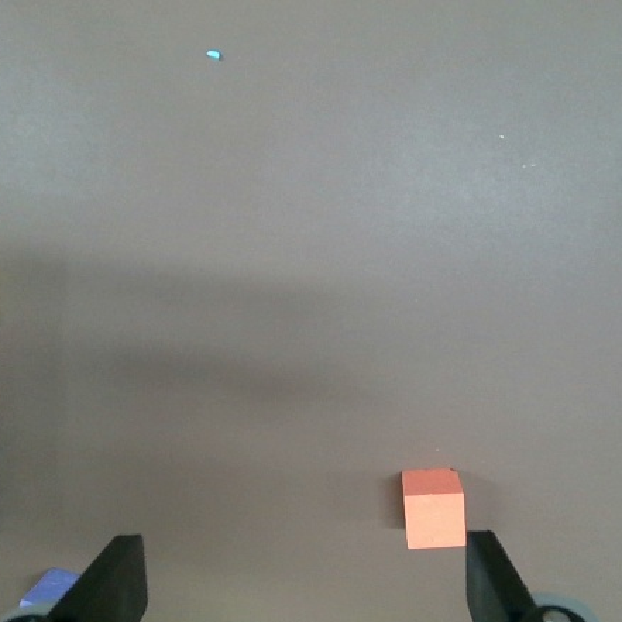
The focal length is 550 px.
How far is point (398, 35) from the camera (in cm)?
50.9
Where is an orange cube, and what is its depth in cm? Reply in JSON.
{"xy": [432, 492], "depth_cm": 55.1}
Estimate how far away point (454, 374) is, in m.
0.58
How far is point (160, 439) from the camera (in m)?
0.61
